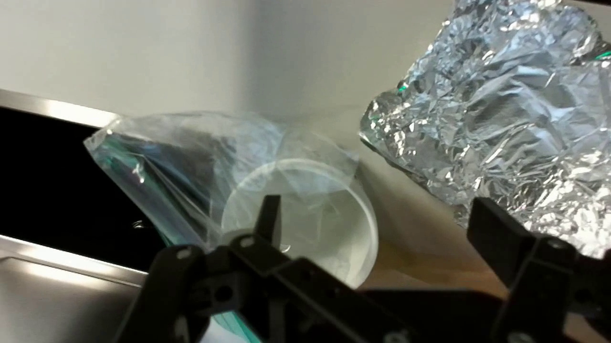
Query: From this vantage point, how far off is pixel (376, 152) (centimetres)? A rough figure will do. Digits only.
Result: 30
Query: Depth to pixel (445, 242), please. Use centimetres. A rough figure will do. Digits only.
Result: 31
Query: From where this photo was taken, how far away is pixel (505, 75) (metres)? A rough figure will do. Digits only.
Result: 0.26
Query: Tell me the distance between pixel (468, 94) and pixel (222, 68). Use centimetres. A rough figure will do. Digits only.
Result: 20
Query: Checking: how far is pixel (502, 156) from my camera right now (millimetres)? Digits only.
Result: 281
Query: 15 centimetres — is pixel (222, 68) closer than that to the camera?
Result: no
